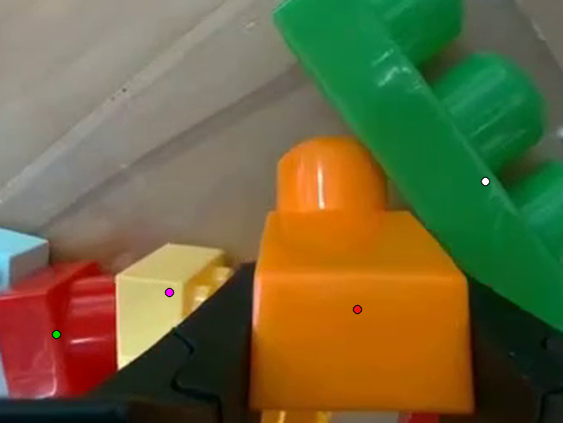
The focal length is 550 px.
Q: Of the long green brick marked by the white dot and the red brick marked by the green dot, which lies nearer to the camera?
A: the long green brick
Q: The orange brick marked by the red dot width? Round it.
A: 3 cm
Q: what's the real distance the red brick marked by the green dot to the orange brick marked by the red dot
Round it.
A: 11 cm
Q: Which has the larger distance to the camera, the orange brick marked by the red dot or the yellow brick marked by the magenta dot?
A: the yellow brick
